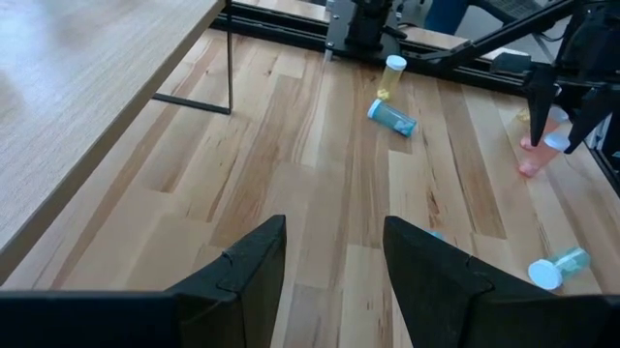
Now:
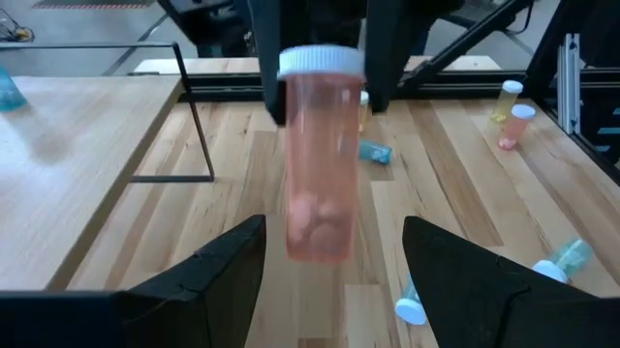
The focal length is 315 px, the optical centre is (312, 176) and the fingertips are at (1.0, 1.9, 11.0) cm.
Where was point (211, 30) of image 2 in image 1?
out of view
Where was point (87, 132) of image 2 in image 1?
[118, 25]
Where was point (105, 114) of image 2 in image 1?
[139, 10]
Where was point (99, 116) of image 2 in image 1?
[133, 10]
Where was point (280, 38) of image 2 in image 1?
out of view
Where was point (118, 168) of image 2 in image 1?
[145, 77]
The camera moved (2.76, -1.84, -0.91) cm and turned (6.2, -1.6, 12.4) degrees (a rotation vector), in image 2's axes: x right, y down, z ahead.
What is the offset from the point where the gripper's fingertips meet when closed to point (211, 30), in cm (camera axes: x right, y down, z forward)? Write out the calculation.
Same point in image 1: out of view, so can't triangulate
Depth ~ 18.2 cm
Right of the camera ~ -5.9 cm
Down from the camera ~ -8.6 cm
Offset = (right, down, depth) - fingertips = (-5.9, -8.6, 18.2) - (1.0, 1.9, 11.0) = (-6.9, -10.5, 7.2) cm
Between the fingers? no
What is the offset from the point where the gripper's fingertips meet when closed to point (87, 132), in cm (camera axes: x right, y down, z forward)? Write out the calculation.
Same point in image 1: (118, 25)
Lens distortion: small
Corrected for the turn = (118, 25) rotated by (-6.2, 1.6, -12.4) degrees = (114, 108)
Parallax in x = 114 - 87 = 27 px
Pixels from centre = 114 - 312 = -198 px
Depth = (focal length * move right - pixels from centre * move ahead) / parallax = (315 * 2.76 - (-198) * (-0.91)) / 27 = (869.4 - 180.18) / 27 = 689.22 / 27 = 25.5 cm
Right of the camera ~ -18.4 cm
Down from the camera ~ -3.6 cm
Offset = (right, down, depth) - fingertips = (-18.4, -3.6, 25.5) - (1.0, 1.9, 11.0) = (-19.4, -5.5, 14.5) cm
Between the fingers? no
